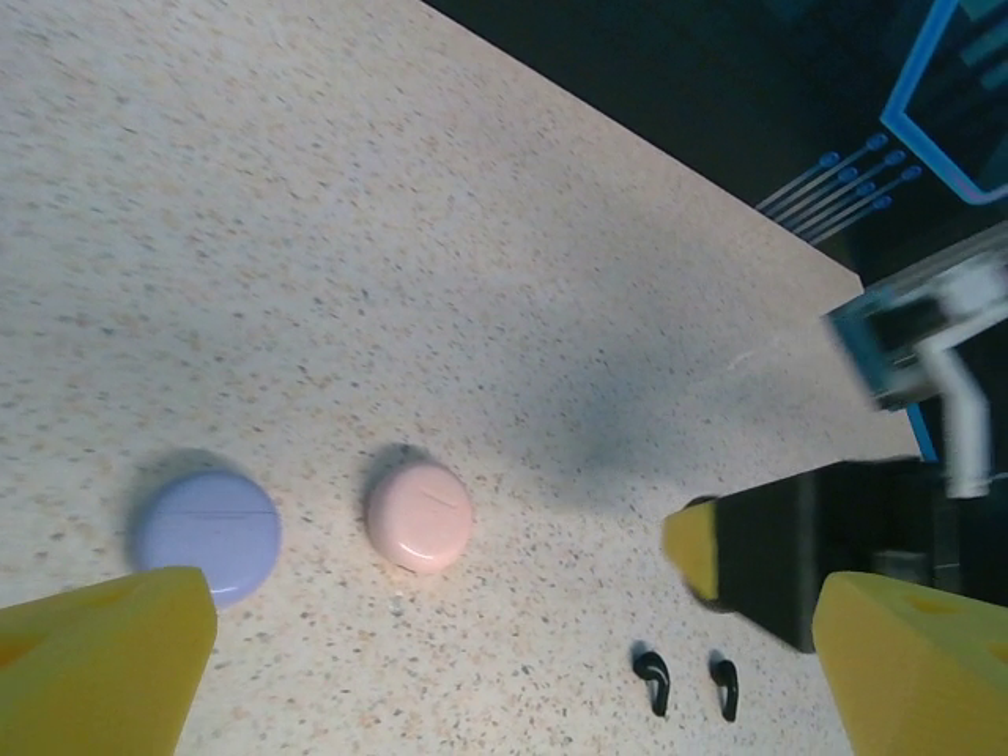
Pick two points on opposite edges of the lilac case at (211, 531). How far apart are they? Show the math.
Physical size ≈ 4.9 cm
Edges: (146, 503), (276, 560)
Apparent size = sqrt((276 - 146)^2 + (560 - 503)^2) = 142 px
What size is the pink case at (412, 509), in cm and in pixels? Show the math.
Physical size ≈ 4.8 cm
Edges: (382, 479), (459, 556)
Apparent size = sqrt((459 - 382)^2 + (556 - 479)^2) = 109 px
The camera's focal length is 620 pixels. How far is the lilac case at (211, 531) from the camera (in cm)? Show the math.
Distance from the camera = focal length * physical size / apparent size = 620 * 4.9 / 142 = 21.4 cm
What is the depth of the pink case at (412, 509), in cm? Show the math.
Distance from the camera = focal length * physical size / apparent size = 620 * 4.8 / 109 = 27.3 cm
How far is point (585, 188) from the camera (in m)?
0.481
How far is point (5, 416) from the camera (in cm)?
20.8
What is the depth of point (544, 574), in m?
0.316
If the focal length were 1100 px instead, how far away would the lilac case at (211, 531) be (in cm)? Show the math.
Distance from the camera = focal length * physical size / apparent size = 1100 * 4.9 / 142 = 38.0 cm
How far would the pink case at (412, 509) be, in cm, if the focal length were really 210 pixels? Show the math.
Distance from the camera = focal length * physical size / apparent size = 210 * 4.8 / 109 = 9.2 cm
